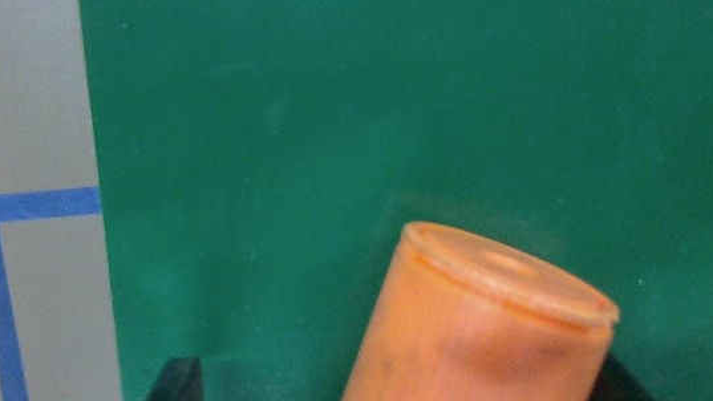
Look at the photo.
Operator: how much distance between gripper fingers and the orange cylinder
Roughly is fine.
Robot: 0.05 m
